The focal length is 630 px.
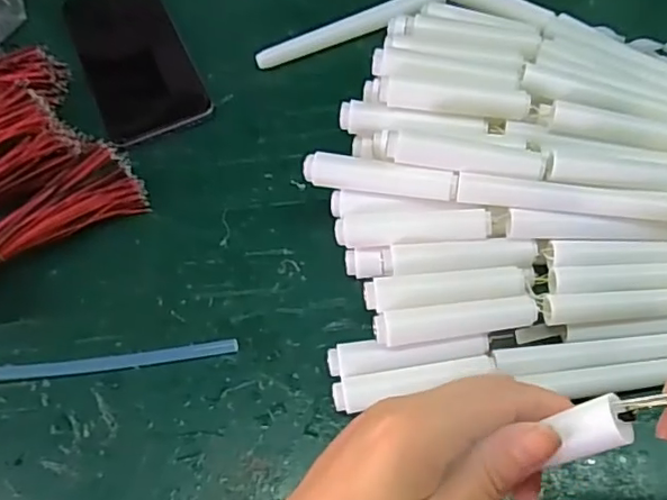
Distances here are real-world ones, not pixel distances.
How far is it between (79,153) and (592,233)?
1.076 feet

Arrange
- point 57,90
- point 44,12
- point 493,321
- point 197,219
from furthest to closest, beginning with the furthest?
point 44,12 > point 57,90 > point 197,219 > point 493,321

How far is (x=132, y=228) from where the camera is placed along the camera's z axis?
1.392ft

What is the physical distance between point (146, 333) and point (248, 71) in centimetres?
21.0

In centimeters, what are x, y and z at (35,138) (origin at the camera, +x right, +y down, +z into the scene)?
(-18.8, -6.9, 43.4)

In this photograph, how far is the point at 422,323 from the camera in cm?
33.5

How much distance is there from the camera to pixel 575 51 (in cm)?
40.9

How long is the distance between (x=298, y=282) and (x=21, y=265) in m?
0.176

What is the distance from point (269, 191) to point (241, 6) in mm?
174

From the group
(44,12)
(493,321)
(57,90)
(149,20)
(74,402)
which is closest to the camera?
(493,321)

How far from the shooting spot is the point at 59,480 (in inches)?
13.71

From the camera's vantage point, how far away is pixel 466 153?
0.350 metres

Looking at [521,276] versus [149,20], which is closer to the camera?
[521,276]

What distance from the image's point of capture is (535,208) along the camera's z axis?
344mm

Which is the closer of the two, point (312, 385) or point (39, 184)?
point (312, 385)

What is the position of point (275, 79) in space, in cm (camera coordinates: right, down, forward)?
(-4.1, -12.3, 48.0)

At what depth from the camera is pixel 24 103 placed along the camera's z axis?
43.7cm

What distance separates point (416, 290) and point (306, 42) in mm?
232

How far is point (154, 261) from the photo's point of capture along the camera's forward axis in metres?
0.411

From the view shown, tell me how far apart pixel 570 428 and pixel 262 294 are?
0.233 metres

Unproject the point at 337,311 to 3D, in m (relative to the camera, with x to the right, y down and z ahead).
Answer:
(0.004, 0.038, 0.380)

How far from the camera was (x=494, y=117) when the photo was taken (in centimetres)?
37.4
